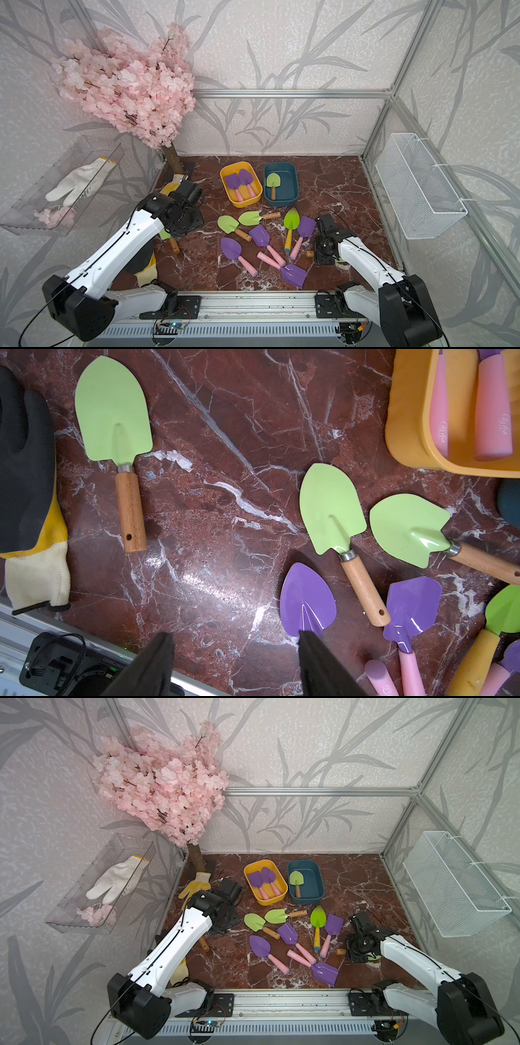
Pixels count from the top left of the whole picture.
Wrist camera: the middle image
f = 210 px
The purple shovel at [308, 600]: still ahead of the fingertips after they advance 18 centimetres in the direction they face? No
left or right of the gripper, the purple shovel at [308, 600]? right
